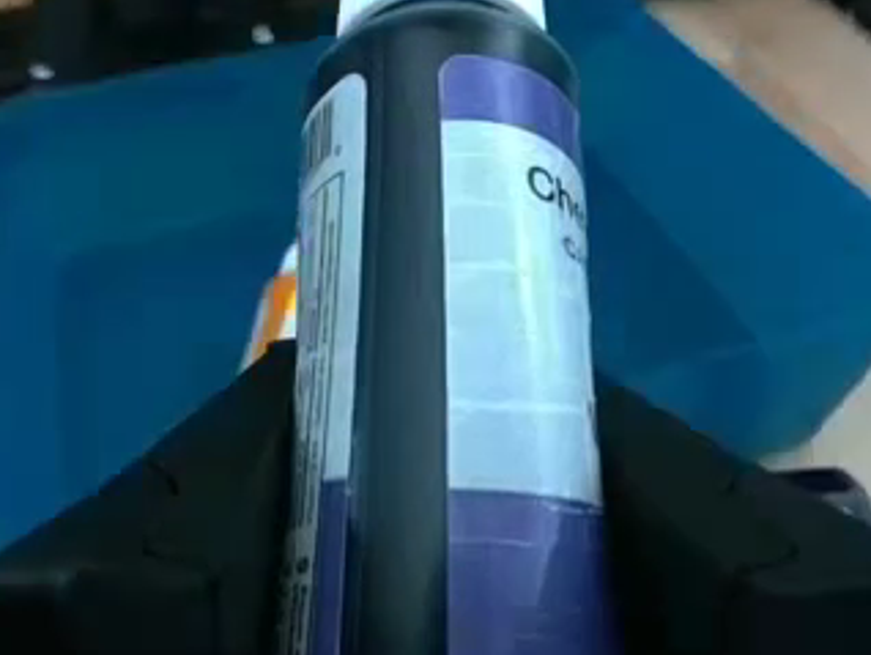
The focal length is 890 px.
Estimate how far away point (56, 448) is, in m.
0.286
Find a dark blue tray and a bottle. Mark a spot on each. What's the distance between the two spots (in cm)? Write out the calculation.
Dark blue tray: at (765, 280), depth ≈ 29.6 cm
Bottle: at (442, 618), depth ≈ 7.1 cm
Difference across the image ≈ 13.9 cm
Depth difference = 29.6 - 7.1 = 22.5 cm
Distance = sqrt(difference across the image^2 + depth difference^2) = sqrt(13.9^2 + 22.5^2) = 26.4 cm
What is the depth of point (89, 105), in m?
0.325
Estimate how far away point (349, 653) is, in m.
0.072
